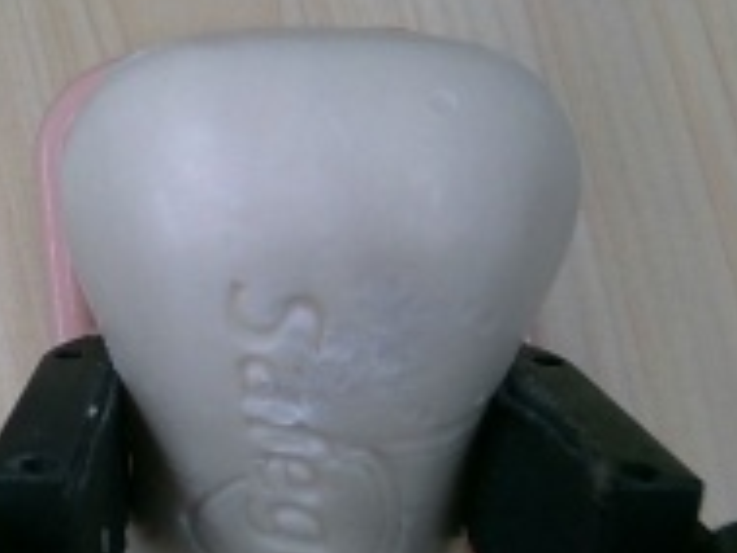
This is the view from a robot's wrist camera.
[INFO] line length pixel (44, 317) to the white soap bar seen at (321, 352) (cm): 11.1
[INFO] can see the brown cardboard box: No
